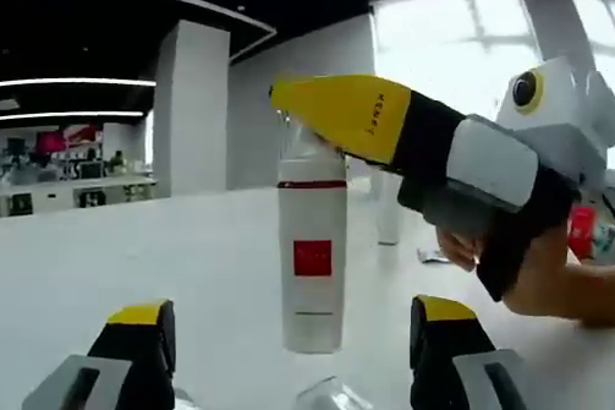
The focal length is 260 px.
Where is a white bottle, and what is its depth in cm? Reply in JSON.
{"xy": [313, 174], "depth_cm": 10.1}
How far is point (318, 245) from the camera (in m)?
0.104
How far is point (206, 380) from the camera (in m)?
0.128
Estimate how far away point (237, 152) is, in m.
3.833
